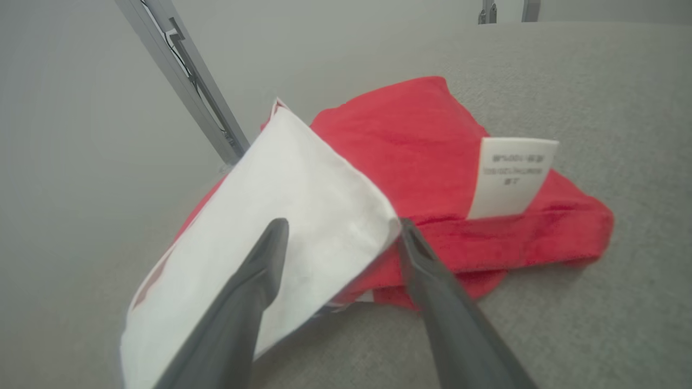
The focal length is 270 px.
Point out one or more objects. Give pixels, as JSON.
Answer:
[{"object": "red garment", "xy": [411, 134]}]

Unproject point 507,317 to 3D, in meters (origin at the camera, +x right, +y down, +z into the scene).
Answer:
(0.074, 0.051, 0.120)

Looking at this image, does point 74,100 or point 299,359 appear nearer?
point 299,359

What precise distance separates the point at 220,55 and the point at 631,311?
2.011 ft

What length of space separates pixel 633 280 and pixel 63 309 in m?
0.360

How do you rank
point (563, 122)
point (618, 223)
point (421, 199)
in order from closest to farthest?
point (421, 199) < point (618, 223) < point (563, 122)

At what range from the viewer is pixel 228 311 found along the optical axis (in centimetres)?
6.6

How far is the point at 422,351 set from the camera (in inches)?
4.62

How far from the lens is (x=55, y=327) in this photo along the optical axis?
17.5 centimetres

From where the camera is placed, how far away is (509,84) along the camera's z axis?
27.9 cm

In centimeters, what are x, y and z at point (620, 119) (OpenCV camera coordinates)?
(22.1, -7.1, 20.2)

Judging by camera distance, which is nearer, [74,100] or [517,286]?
[517,286]

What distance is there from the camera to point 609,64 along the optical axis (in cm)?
27.7

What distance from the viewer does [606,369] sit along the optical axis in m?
0.100

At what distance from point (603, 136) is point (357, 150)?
0.194 metres

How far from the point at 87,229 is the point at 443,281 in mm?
611

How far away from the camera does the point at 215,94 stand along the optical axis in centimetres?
44.4

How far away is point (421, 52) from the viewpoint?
0.440 meters
